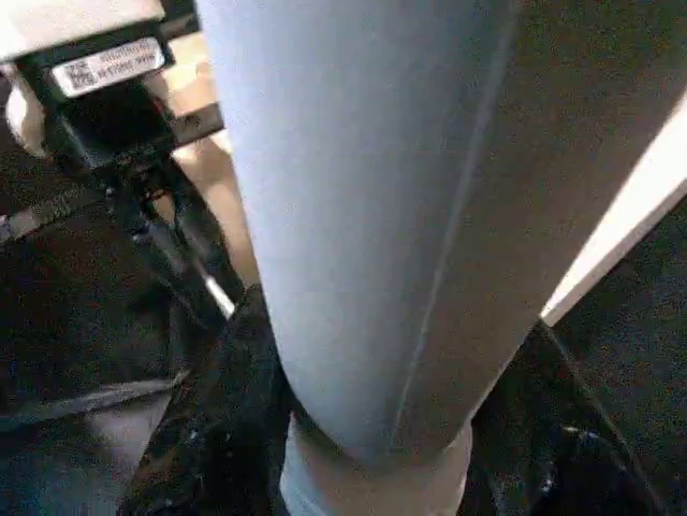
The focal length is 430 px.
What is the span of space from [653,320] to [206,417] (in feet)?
0.682

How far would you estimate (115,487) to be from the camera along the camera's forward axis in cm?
14.8

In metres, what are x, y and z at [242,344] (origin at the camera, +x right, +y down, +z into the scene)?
(-0.020, 0.016, 0.082)

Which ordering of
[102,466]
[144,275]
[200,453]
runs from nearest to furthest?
[200,453], [102,466], [144,275]

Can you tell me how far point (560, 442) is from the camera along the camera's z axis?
2.73 inches

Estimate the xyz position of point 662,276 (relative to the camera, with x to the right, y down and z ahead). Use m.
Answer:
(0.153, 0.007, 0.205)

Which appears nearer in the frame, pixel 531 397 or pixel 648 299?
pixel 531 397

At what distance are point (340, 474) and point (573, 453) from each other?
4.8cm

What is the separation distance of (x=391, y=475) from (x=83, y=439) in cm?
12.9

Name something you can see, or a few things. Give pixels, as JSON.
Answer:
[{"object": "leg", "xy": [365, 214]}]

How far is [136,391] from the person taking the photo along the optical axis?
17.3cm

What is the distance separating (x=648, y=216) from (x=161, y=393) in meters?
0.240

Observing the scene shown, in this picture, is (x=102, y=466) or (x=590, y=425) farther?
(x=102, y=466)

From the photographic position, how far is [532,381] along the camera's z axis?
3.08 inches

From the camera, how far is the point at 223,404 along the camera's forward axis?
0.071 meters

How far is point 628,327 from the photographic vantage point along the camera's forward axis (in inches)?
7.62

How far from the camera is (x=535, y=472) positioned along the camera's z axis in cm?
7.4

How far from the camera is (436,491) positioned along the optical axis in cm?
9.7
